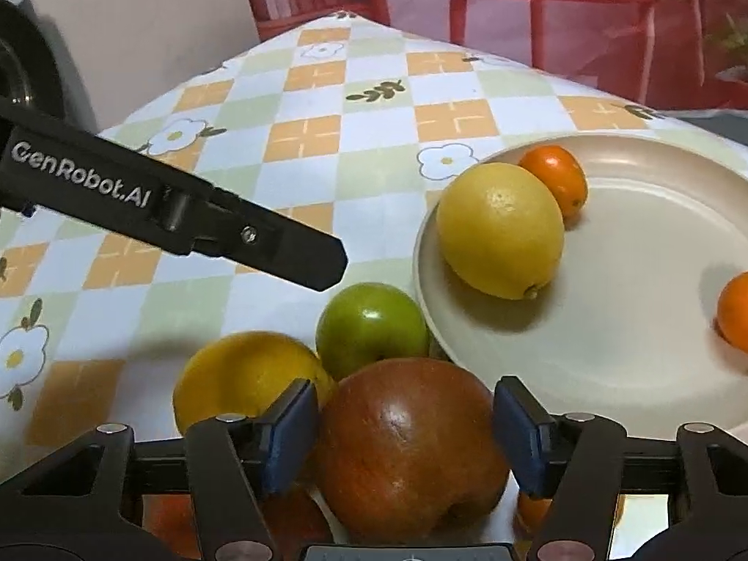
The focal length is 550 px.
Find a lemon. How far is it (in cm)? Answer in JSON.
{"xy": [499, 229], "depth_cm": 22.1}
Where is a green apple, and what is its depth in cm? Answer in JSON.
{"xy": [371, 326], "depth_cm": 20.2}
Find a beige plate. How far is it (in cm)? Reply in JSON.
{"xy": [652, 326], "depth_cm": 22.8}
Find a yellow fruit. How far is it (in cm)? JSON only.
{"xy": [245, 378], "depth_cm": 17.8}
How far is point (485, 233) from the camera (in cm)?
22.3
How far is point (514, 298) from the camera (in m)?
0.233
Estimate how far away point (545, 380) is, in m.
0.217
